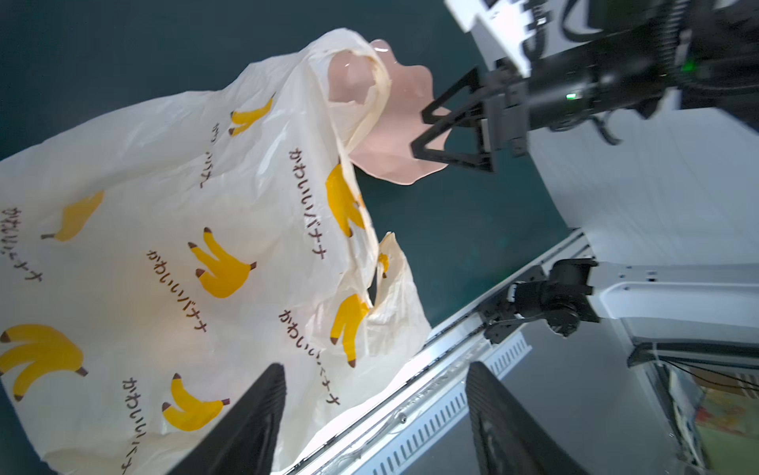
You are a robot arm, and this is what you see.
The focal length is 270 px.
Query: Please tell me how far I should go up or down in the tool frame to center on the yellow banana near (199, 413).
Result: down: 13.9 centimeters
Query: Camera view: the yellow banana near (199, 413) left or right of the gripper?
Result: left
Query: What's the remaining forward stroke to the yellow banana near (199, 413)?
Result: 7.2 centimeters
